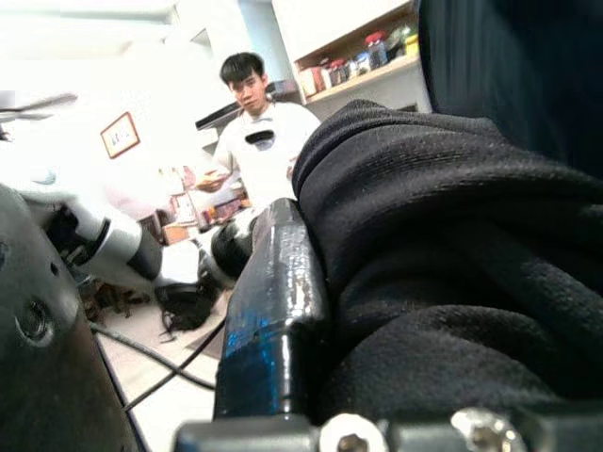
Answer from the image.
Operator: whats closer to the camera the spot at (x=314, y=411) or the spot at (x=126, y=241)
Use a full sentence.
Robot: Between the spot at (x=314, y=411) and the spot at (x=126, y=241), the lens is nearest to the spot at (x=314, y=411).
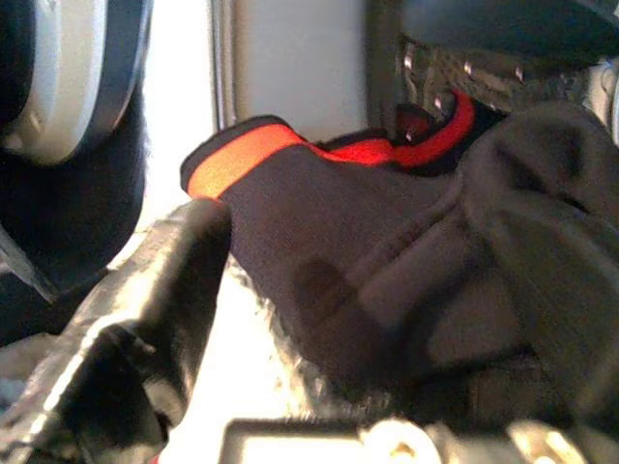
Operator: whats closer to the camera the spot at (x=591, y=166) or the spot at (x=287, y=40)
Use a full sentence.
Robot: Between the spot at (x=591, y=166) and the spot at (x=287, y=40), the lens is nearest to the spot at (x=591, y=166).
